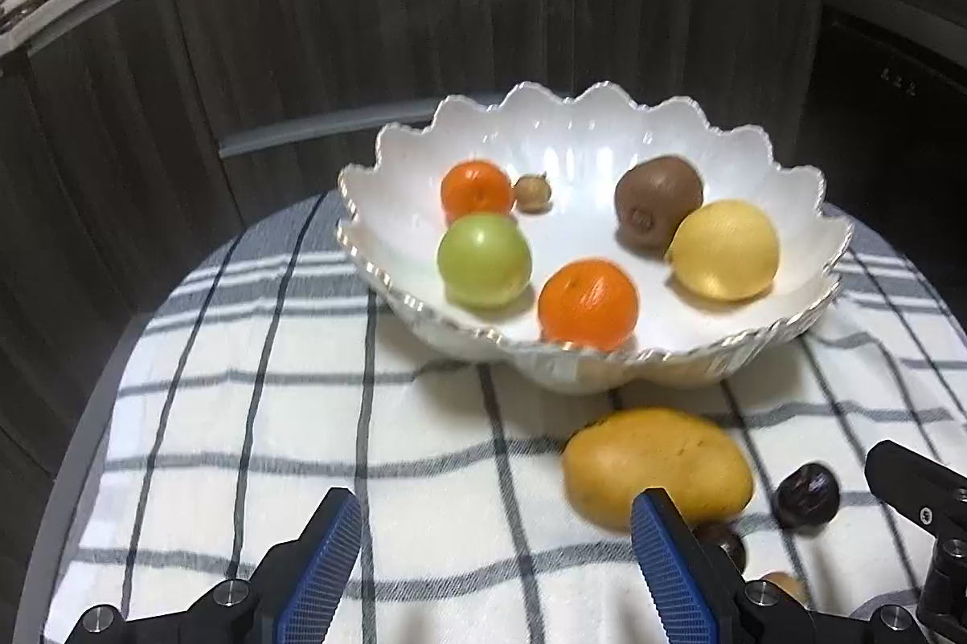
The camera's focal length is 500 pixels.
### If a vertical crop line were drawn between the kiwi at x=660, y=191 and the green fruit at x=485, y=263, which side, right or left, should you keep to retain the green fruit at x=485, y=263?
left

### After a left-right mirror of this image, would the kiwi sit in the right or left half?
left

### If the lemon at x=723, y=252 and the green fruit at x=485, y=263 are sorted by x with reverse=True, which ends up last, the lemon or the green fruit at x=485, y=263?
the green fruit

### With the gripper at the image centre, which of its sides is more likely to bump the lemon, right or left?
right

